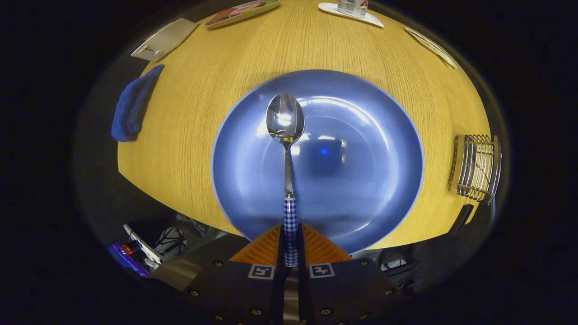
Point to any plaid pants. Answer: not visible
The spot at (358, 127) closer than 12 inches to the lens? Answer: yep
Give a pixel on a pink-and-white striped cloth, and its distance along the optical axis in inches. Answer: not in the image
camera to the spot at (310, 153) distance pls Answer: 5.6 inches
